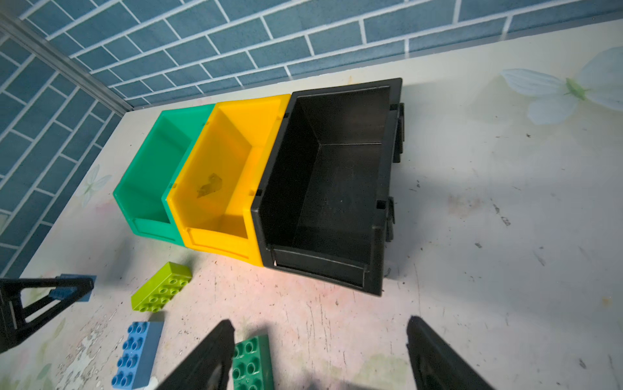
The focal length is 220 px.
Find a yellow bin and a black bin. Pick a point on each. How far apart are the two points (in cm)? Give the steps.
Yellow bin: at (215, 187), depth: about 30.1 cm
Black bin: at (323, 202), depth: about 27.1 cm
Gap in the image plane: about 14.9 cm
Depth gap = 30.1 - 27.1 = 3.0 cm
Straight-line distance = sqrt(gap in the image plane^2 + depth gap^2) = sqrt(14.9^2 + 3.0^2) = 15.2 cm
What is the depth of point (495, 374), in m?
0.164
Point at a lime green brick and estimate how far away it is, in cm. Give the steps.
Position in the image: (174, 275)
Edges: (150, 278), (170, 299)
Size in pixels = sqrt((170 - 150)^2 + (299 - 278)^2) = 29 px
True size: about 3.7 cm
Depth = focal length * true size / size in pixels = 220 * 3.7 / 29 = 28.1 cm
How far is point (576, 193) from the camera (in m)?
0.191
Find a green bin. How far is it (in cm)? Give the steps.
Position in the image: (141, 191)
Edges: (144, 236), (172, 109)
Size in pixels = sqrt((172 - 144)^2 + (236 - 109)^2) = 130 px
True size: about 18.6 cm
Depth = focal length * true size / size in pixels = 220 * 18.6 / 130 = 31.5 cm
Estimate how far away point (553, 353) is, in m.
0.158
